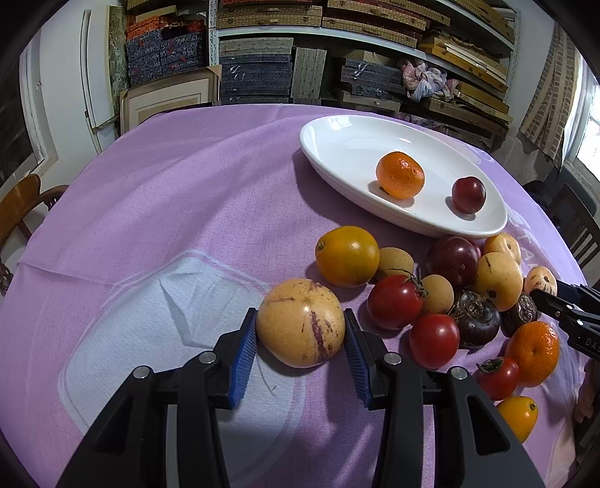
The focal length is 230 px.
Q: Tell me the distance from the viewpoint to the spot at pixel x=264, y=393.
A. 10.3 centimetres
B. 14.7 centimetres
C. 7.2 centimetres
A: A. 10.3 centimetres
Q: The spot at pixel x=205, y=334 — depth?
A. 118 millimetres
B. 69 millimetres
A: A. 118 millimetres
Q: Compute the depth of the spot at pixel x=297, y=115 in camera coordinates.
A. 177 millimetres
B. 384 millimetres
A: B. 384 millimetres
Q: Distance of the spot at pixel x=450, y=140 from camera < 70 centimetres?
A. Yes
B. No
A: A. Yes
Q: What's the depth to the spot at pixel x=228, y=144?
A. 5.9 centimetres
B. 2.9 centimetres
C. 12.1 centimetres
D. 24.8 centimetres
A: D. 24.8 centimetres
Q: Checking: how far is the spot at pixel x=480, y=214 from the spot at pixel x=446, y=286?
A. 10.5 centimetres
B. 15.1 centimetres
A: B. 15.1 centimetres
